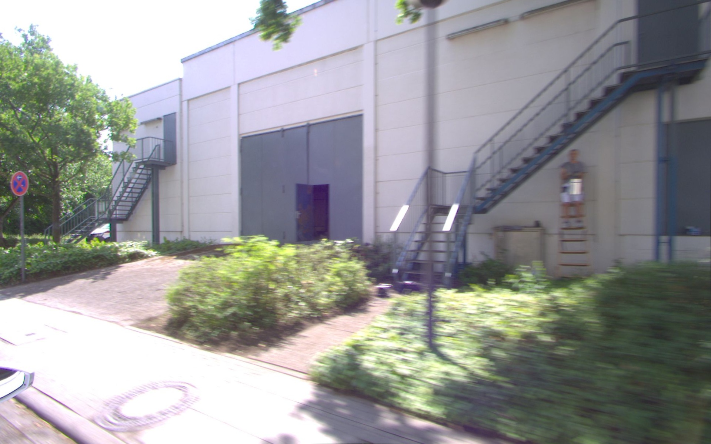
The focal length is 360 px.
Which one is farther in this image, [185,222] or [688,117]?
[185,222]

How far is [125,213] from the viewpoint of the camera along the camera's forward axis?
1925 centimetres

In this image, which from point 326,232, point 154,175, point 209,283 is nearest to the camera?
point 209,283

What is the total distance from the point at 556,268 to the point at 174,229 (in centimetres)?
1560

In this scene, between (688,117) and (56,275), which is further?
(56,275)

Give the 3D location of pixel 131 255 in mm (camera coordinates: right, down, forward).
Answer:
(-7215, 836, 11675)

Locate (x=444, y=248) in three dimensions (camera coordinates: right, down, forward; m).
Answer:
(2.49, 0.54, 10.19)

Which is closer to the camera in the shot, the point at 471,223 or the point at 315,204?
the point at 471,223

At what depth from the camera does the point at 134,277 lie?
891 centimetres

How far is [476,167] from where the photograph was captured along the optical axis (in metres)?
8.30

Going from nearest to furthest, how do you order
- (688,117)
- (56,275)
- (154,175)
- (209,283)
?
(209,283) < (688,117) < (56,275) < (154,175)

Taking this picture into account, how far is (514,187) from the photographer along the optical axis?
8.82 m

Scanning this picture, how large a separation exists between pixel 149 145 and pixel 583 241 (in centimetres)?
1870

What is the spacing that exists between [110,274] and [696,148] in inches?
541

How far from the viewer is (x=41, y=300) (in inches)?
286

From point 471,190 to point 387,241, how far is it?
3.74 m

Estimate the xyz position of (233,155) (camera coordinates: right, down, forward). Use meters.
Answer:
(-4.97, -2.85, 14.75)

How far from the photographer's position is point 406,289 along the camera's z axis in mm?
7494

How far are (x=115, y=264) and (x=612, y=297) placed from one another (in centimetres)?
1240

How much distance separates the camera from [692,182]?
7.40 m

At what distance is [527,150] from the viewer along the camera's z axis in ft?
29.4

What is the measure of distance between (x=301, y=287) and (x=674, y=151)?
732cm

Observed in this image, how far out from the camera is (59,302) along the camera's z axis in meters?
7.02
